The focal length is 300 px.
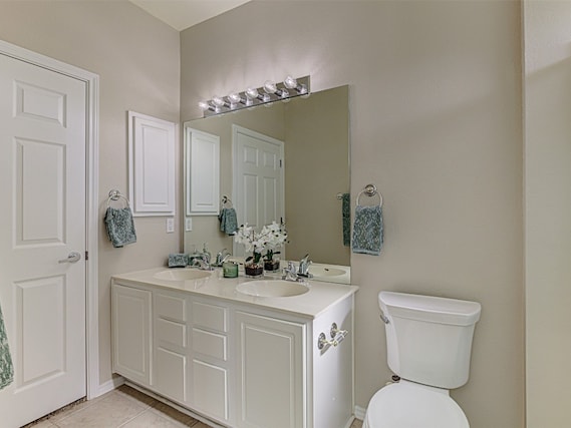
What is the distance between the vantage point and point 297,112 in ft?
6.50

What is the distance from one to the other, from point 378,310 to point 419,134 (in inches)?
39.4

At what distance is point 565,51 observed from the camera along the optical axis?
120cm

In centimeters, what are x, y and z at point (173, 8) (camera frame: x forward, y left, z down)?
(231, 84, -155)

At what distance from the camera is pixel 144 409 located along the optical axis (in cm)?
193

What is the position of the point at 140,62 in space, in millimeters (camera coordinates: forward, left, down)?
(2340, 1094, -1153)

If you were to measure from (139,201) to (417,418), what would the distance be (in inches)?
85.3

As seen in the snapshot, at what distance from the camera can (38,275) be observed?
1811 millimetres

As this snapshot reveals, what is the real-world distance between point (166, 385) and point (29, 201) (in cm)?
133

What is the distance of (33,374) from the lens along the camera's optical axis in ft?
5.88

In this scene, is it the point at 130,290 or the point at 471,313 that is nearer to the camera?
the point at 471,313

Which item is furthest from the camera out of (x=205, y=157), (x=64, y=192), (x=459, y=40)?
(x=205, y=157)

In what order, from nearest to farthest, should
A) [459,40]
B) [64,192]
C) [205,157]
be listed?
1. [459,40]
2. [64,192]
3. [205,157]

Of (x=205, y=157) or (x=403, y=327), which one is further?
(x=205, y=157)

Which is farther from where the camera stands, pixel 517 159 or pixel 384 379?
pixel 384 379

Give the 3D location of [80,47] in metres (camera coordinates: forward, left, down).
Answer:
(2.00, 1.32, -1.08)

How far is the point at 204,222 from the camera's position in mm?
2464

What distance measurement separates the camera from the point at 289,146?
6.63 ft

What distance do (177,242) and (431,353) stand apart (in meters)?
2.05

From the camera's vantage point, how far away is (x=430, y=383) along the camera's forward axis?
140cm

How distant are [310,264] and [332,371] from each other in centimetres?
65

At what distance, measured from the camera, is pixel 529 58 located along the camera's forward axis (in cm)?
126

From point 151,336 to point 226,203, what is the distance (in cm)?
101
